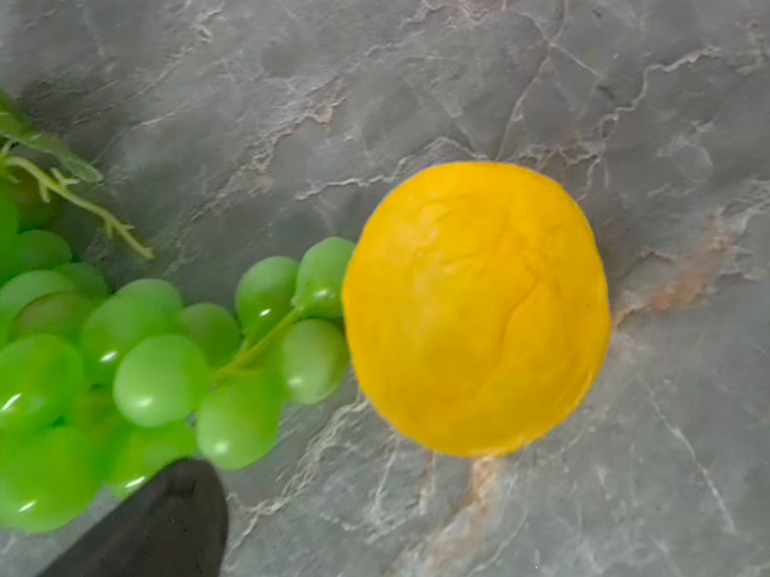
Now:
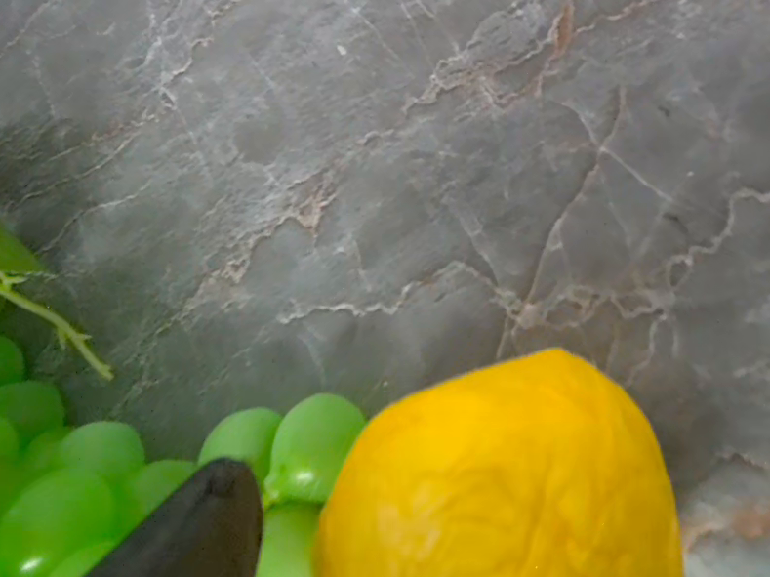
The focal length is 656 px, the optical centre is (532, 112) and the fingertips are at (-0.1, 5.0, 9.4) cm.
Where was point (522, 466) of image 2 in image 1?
[493, 197]
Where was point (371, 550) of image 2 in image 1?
[391, 250]
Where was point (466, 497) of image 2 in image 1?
[456, 211]
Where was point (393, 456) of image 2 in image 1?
[405, 197]
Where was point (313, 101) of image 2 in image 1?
[327, 26]
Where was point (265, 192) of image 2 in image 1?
[287, 100]
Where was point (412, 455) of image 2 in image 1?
[419, 193]
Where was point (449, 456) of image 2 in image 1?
[444, 190]
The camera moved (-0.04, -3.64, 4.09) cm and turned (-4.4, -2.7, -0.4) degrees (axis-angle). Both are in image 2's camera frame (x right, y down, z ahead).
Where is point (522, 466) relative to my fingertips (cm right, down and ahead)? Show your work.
In image 1: (493, 197)
Lens distortion: small
With the camera's turn undone = (493, 197) rotated by (4.4, 2.7, 0.4) degrees = (524, 146)
Parallax in y = 146 - 466 = -320 px
Pixels from centre = 146 - 112 = 34 px
Depth = (focal length * move down - pixels from centre * move ahead) / parallax = (656 * (-3.64) - 34 * 4.09) / (-320) = (-2387.84 - 139.06) / (-320) = -2526.9 / (-320) = 7.9 cm
Right of the camera: about -0.1 cm
Down from the camera: about 4.0 cm
From the fingertips = (right, down, depth) - fingertips = (-0.1, 4.0, 7.9) - (-0.1, 5.0, 9.4) = (0.0, -1.0, -1.5) cm
Between the fingers? maybe
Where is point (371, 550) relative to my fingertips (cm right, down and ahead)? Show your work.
In image 1: (391, 250)
Lens distortion: small
With the camera's turn undone = (391, 250) rotated by (4.4, 2.7, 0.4) degrees = (424, 196)
Parallax in y = 196 - 550 = -354 px
Pixels from centre = 196 - 112 = 84 px
Depth = (focal length * move down - pixels from centre * move ahead) / parallax = (656 * (-3.64) - 84 * 4.09) / (-354) = (-2387.84 - 343.56) / (-354) = -2731.4 / (-354) = 7.7 cm
Right of the camera: about -1.9 cm
Down from the camera: about 4.8 cm
From the fingertips = (right, down, depth) - fingertips = (-1.9, 4.8, 7.7) - (-0.1, 5.0, 9.4) = (-1.8, -0.2, -1.7) cm
Between the fingers? yes
